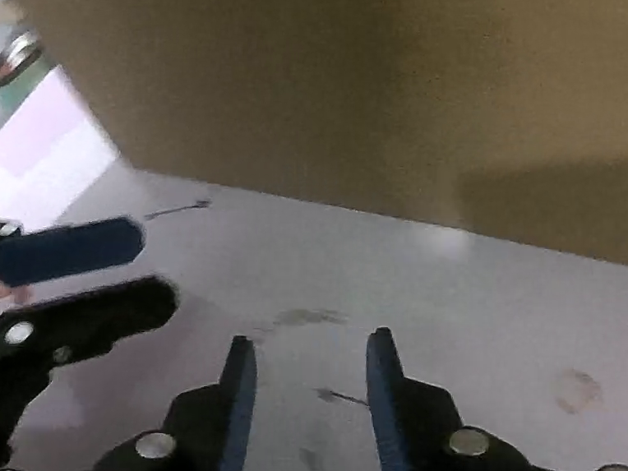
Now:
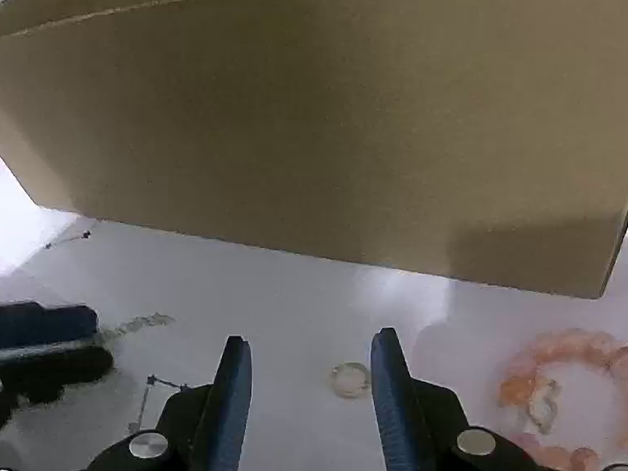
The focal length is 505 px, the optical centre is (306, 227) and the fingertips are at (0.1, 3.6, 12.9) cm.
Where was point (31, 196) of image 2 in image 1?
[122, 152]
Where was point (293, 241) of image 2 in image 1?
[427, 210]
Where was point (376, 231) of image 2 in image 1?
[522, 203]
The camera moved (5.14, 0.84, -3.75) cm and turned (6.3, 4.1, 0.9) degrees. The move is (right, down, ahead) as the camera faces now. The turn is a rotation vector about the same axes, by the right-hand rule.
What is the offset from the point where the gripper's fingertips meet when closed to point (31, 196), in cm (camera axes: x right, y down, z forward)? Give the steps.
Match in image 1: (122, 152)
Lens distortion: too large to triangulate
Depth: about 26.6 cm
Right of the camera: about -16.2 cm
Down from the camera: about -1.9 cm
Offset = (right, down, depth) - fingertips = (-16.2, -1.9, 26.6) - (0.1, 3.6, 12.9) = (-16.3, -5.5, 13.7) cm
Between the fingers? no
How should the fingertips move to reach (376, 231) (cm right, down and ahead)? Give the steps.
Match in image 1: (522, 203)
Lens distortion: too large to triangulate
Depth: about 16.9 cm
Right of the camera = (x - centre x) * depth / focal length = (376 - 306) * 16.9 / 505 = 2.3 cm
Down from the camera = (y - centre y) * depth / focal length = (231 - 227) * 16.9 / 505 = 0.1 cm
Offset = (right, down, depth) - fingertips = (2.3, 0.1, 16.9) - (0.1, 3.6, 12.9) = (2.2, -3.5, 4.0) cm
Between the fingers? no
